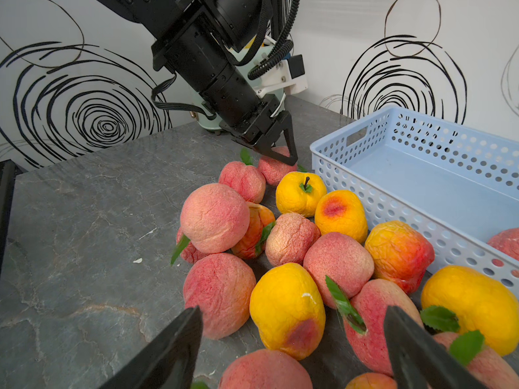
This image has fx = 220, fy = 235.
Pushed sideways the long way to the frame's border, which border does the leaf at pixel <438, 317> hit, right or left?
Options: left | right
left
Excluding the object nearer the left edge of the view, which one remains, the pink peach at pixel <219, 283> or the leaf?
Options: the leaf | the pink peach
the leaf
When a scanner sweeps this picture from top to bottom, does it reach the orange peach at pixel <337, 258> earlier than the leaf?
Options: no | yes
yes
Hauling the pink peach at pixel <219, 283> over to the orange peach at pixel <337, 258>, which side of the pink peach at pixel <219, 283> is the trailing side, right or left?
Options: right | left
left
If this photo were turned upside down, which would then appear higher in it: the orange peach at pixel <337, 258> or the leaf?
Options: the orange peach | the leaf
the leaf
Should someone push the orange peach at pixel <337, 258> leftward, as the camera sees it, to bring it within the gripper's reach?
Options: no | yes
yes
